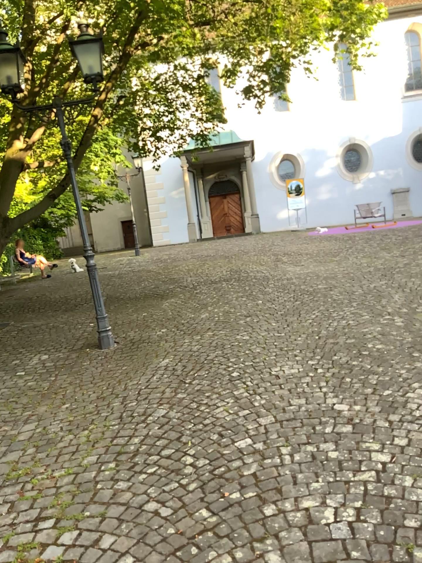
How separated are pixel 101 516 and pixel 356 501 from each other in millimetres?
1167

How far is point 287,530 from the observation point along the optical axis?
1.89 m

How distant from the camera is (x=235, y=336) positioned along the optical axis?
499 cm

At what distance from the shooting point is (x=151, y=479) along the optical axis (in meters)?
2.44

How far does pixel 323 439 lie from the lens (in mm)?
2529

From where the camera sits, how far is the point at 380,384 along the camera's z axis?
3131mm

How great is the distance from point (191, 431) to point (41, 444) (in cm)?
103

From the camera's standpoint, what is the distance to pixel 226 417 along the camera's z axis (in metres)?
3.04

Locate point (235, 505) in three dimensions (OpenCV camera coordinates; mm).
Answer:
(114, 1041, 2100)

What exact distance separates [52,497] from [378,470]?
165 centimetres

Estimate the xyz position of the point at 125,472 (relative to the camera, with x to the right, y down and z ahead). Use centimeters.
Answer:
(-46, 108, 254)

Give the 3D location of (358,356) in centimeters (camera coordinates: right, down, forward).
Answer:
(120, 66, 377)

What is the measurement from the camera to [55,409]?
12.3 feet

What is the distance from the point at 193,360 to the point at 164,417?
49.1 inches

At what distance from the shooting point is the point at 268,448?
2.54 meters

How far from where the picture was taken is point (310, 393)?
3188 mm
